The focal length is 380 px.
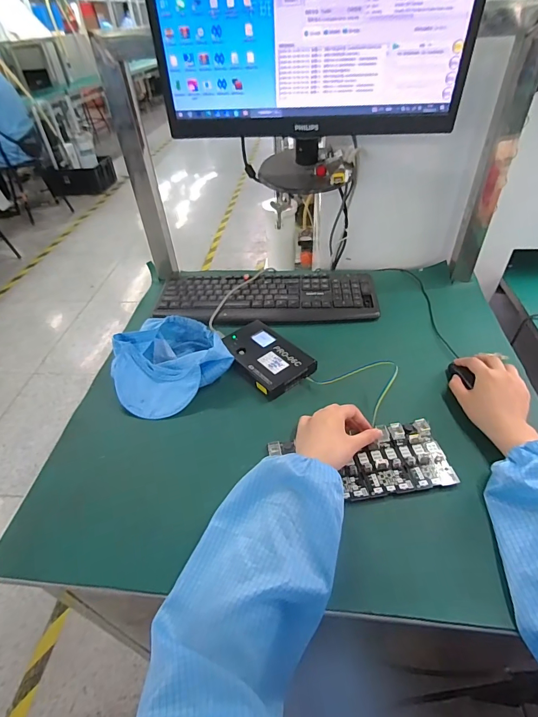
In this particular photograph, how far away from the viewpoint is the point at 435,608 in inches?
14.94

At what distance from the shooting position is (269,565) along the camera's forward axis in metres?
0.357

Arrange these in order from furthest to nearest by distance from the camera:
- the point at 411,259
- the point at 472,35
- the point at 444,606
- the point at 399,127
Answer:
the point at 411,259 > the point at 399,127 > the point at 472,35 > the point at 444,606

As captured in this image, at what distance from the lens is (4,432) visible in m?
1.474

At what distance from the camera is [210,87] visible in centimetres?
55.3

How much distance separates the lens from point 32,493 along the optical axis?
485mm

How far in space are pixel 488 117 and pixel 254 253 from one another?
195.1 centimetres

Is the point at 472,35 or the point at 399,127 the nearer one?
the point at 472,35

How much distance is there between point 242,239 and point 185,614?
2545mm

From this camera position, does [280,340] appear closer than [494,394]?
No

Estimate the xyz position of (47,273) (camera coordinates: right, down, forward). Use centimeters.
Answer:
(-135.0, -52.1, 229.6)

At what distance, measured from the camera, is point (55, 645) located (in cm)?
98.1

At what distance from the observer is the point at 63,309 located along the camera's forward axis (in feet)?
6.859

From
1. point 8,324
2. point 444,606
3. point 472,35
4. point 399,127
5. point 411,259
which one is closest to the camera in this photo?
point 444,606

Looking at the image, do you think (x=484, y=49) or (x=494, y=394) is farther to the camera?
(x=484, y=49)

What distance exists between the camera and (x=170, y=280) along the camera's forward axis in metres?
0.812

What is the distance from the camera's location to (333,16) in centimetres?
48.7

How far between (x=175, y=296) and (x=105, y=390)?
0.257 metres

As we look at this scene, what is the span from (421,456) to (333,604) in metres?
0.212

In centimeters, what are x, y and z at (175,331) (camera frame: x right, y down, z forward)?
(-17.2, -5.0, 68.9)

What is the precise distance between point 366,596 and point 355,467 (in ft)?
0.468

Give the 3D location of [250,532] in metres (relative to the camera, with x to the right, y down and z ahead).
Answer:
(-0.019, 0.180, 0.388)

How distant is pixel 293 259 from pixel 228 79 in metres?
1.525
